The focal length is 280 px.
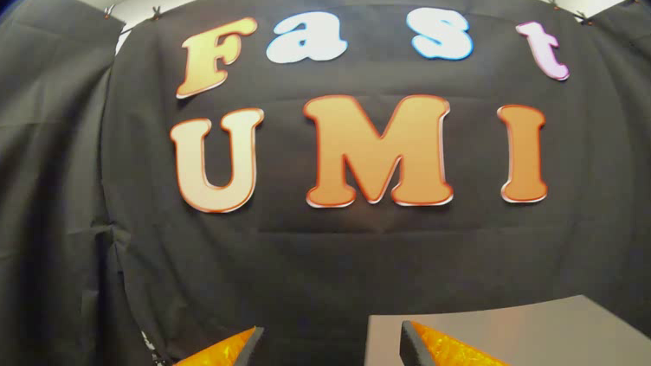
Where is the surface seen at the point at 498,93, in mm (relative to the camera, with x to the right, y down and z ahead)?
(488, -313, 649)

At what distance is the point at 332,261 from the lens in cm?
69.1

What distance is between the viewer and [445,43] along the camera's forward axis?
678mm

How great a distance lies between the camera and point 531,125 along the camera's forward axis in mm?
631

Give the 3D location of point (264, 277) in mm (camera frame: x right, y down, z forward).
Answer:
(-171, 296, 718)

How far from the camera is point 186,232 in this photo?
30.19 inches

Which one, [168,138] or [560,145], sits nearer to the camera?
[560,145]

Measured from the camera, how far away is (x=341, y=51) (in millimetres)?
720

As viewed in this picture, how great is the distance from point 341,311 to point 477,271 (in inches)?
15.45

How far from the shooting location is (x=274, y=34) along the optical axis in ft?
2.478

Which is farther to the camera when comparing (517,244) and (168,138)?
(168,138)

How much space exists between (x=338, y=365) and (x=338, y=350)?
0.228 ft

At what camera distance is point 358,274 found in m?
0.679

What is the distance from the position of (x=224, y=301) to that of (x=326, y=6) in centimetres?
112.5

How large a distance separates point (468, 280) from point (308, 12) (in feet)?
3.436

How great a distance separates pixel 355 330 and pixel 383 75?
31.79 inches

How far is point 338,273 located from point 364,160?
0.340 metres

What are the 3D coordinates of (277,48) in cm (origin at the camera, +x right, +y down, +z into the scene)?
(-14.7, -47.7, 74.9)

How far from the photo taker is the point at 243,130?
741mm

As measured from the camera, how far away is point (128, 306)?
0.720 m
